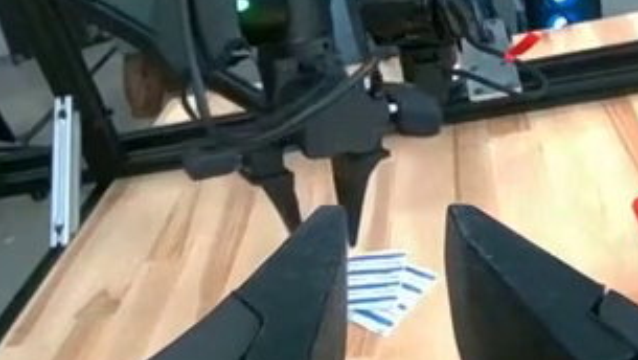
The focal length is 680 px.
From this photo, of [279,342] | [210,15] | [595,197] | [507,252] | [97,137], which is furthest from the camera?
[97,137]

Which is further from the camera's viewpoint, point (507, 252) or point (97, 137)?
point (97, 137)

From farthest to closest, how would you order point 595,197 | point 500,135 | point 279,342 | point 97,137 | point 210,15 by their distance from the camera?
1. point 97,137
2. point 500,135
3. point 595,197
4. point 210,15
5. point 279,342

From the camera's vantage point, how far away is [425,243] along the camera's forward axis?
53.1 centimetres

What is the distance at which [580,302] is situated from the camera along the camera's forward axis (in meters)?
0.072

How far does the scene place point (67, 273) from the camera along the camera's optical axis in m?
0.634

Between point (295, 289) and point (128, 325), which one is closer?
point (295, 289)

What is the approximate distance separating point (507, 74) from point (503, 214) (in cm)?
18.7

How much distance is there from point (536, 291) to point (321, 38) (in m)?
0.387

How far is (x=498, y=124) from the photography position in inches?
25.48

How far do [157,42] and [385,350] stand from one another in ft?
0.797

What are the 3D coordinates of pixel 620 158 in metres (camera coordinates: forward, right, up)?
(0.551, 0.248, 0.018)

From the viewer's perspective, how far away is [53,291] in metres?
0.614

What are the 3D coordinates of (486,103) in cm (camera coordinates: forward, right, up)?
(65.5, 16.3, 7.5)

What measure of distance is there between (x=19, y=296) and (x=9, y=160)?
0.283 m

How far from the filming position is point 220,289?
554 mm

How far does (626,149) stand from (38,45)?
0.558m

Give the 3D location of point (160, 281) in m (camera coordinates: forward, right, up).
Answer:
(0.585, -0.132, -0.084)

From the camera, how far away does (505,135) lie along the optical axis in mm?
627

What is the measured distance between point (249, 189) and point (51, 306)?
20.3 centimetres

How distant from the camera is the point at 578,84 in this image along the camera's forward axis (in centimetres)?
63.8

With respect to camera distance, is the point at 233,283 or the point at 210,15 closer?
the point at 210,15

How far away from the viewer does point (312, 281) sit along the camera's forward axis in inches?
3.11
